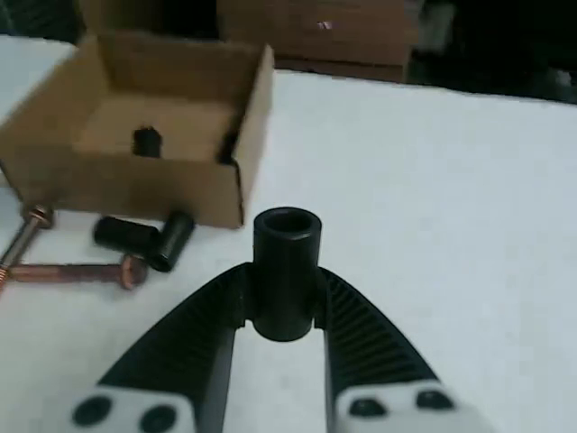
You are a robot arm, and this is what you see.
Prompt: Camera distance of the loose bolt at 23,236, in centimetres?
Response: It's 23.9 centimetres away.

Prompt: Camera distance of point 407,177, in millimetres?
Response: It's 313 millimetres away.

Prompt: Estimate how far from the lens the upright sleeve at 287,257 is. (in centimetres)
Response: Approximately 11.1 centimetres.

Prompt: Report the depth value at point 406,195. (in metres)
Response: Depth: 0.299 metres.

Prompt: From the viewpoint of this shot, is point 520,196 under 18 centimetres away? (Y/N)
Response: N

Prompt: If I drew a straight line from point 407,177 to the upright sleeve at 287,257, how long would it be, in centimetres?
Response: About 22.4 centimetres apart.

